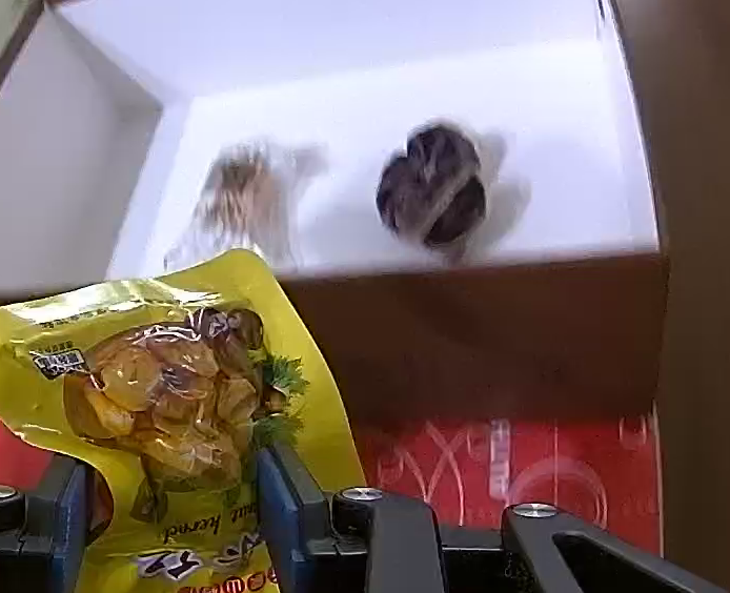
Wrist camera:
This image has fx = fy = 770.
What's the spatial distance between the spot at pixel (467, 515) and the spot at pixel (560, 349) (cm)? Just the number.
8.5
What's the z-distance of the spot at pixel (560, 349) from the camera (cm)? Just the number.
27.2
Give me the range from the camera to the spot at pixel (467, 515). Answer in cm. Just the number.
31.4
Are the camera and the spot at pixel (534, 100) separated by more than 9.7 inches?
yep
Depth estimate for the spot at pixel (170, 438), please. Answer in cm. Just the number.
13.2
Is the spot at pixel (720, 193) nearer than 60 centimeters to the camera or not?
nope
